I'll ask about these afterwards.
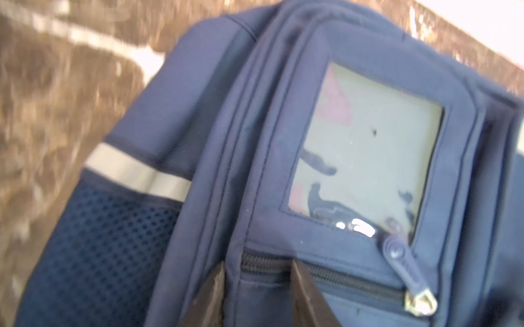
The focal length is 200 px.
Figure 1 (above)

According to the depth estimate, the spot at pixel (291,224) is 98 mm from the camera.
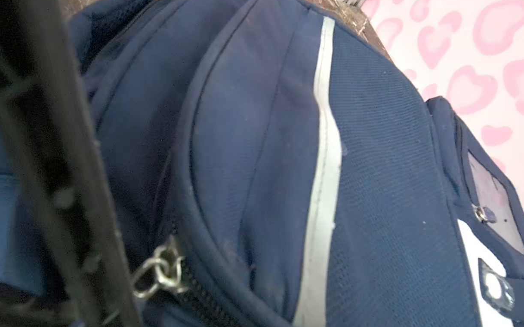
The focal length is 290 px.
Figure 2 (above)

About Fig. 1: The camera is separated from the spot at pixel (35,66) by 109 mm.
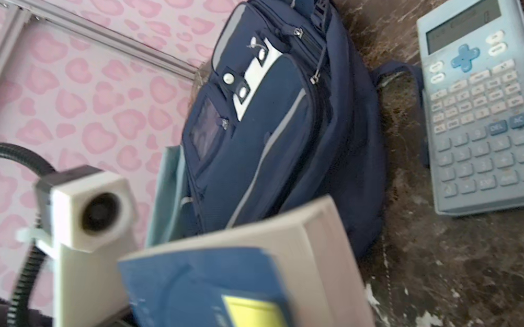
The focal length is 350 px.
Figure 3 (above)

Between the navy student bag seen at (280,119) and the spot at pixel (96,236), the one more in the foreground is the spot at pixel (96,236).
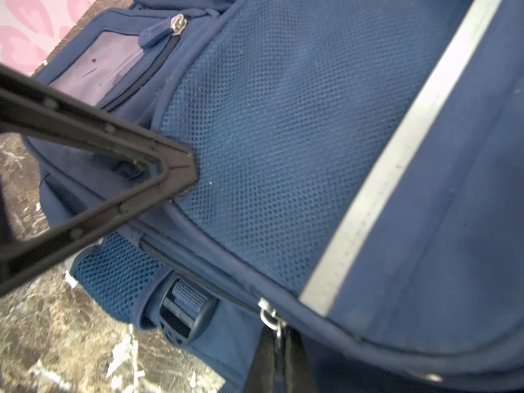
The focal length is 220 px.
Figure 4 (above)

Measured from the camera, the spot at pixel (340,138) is 86 mm away.
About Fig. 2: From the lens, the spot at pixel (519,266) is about 192 mm away.
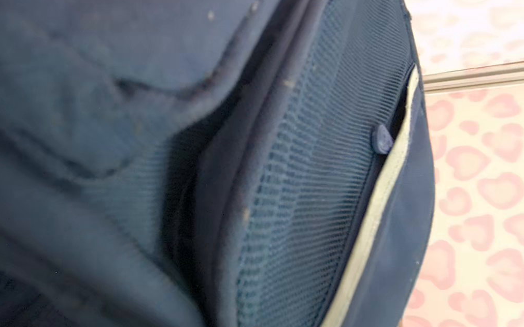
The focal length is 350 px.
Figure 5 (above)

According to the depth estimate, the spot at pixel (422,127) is 239 mm from the camera.
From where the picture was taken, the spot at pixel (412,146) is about 229 mm away.
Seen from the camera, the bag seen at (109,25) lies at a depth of 54 mm.
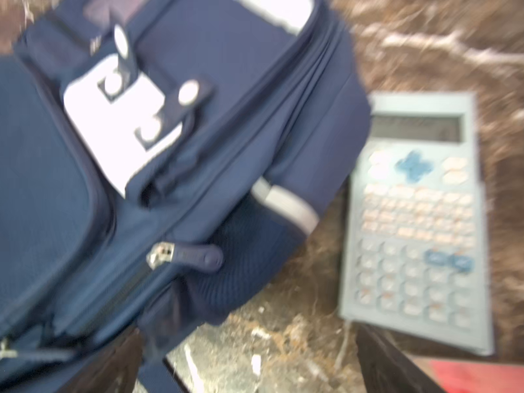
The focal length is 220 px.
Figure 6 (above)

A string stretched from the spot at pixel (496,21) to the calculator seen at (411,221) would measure 191 mm.
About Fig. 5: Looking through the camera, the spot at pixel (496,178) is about 776 mm away.
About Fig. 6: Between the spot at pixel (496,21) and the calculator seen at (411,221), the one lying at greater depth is the spot at pixel (496,21).
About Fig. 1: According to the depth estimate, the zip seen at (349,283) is 100 mm from the camera.
